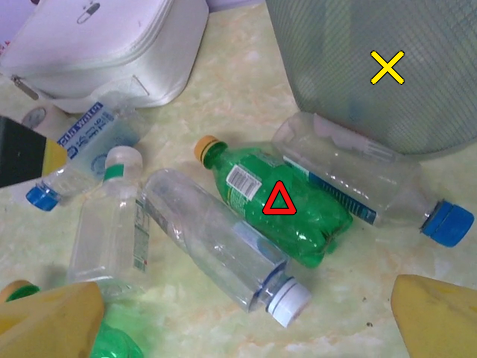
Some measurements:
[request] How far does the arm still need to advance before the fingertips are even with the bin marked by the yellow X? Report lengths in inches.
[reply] 4.7
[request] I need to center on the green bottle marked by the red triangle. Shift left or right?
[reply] right
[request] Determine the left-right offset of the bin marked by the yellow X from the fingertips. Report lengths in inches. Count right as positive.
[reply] 3.5
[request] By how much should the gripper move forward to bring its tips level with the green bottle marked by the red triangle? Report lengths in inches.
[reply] 5.2
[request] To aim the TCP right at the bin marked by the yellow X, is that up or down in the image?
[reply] up
